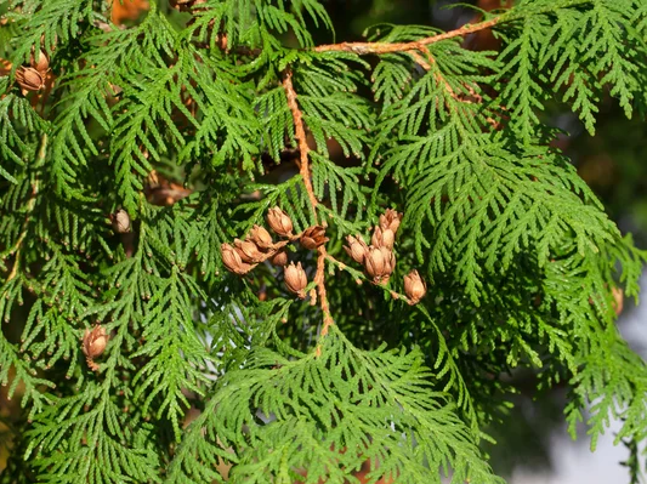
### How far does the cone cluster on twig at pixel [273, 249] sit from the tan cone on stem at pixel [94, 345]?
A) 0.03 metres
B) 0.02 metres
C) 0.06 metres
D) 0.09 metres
C)

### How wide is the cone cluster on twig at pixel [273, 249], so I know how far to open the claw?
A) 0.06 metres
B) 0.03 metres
B)

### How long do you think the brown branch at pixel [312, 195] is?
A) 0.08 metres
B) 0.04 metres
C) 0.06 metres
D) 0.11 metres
A)

